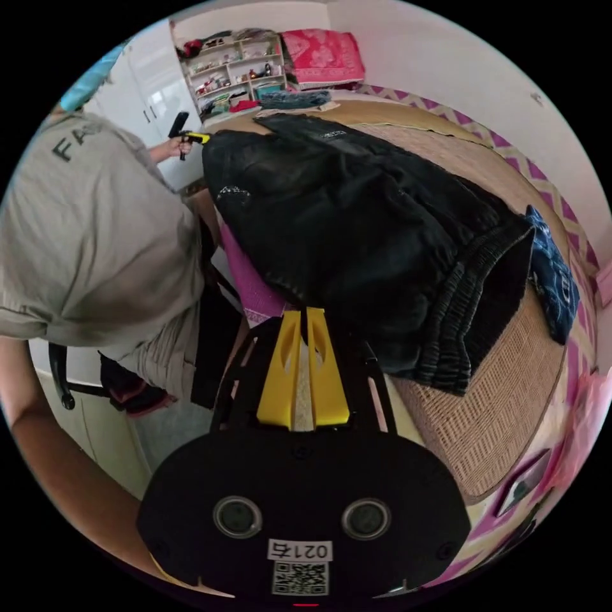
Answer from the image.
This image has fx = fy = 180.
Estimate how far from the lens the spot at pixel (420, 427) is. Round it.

About 20 cm

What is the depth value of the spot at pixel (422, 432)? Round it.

About 20 cm

